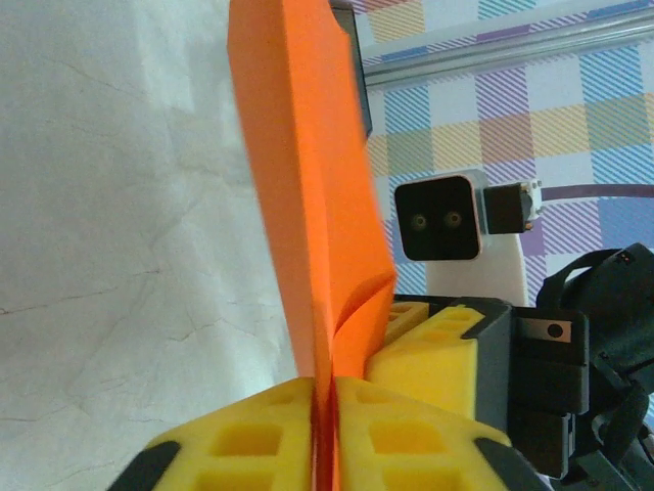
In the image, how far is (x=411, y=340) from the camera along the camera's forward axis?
14.1 centimetres

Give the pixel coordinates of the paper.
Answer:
[308,185]

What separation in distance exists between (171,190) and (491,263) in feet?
0.70

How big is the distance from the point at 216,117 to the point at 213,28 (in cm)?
8.0

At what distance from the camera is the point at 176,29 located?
0.30m

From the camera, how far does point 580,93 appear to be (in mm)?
694

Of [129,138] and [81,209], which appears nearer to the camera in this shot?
[81,209]

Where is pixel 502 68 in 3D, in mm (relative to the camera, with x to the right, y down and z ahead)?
(335, -331, 736)

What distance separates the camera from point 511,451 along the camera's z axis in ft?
0.20

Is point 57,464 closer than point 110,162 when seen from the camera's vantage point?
Yes

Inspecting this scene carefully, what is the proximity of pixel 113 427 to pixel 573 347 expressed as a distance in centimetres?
23.5

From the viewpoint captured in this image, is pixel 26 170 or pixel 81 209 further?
pixel 81 209

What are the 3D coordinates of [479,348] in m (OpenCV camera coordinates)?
(0.054, 0.034, 0.136)

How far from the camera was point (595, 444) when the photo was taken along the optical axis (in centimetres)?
22.6

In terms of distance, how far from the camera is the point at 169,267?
0.896 feet

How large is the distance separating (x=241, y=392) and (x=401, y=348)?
25.6cm

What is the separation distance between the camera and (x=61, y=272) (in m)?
0.20

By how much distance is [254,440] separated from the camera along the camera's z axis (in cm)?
7.1
